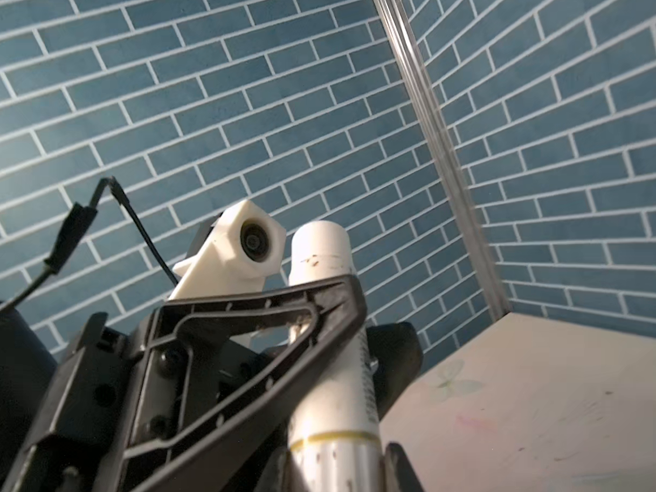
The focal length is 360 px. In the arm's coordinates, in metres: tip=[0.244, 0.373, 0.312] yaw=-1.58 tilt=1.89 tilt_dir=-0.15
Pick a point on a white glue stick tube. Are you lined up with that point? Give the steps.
White glue stick tube: at (333, 425)
Going straight down, the gripper lands at: (330, 464)
Offset right in the picture ≈ 0.005 m
Offset up in the picture ≈ -0.001 m
Picture right, in the arm's axes = (cos(yaw), sin(yaw)) = (cos(-1.58), sin(-1.58)) = (-0.009, -1.000)
Picture up, in the arm's axes = (-sin(yaw), cos(yaw)) = (1.000, -0.009)
Move = offset right * picture right + offset up * picture up = 0.005 * (-0.009, -1.000) + (-0.001) * (1.000, -0.009) = (-0.001, -0.005) m
Goal = tip + move = (0.244, 0.373) + (-0.001, -0.005) = (0.243, 0.368) m
Distance to move = sqrt((-0.001)^2 + (-0.005)^2) = 0.005 m
Lined up (within 0.02 m)? 0.005 < 0.02, so yes
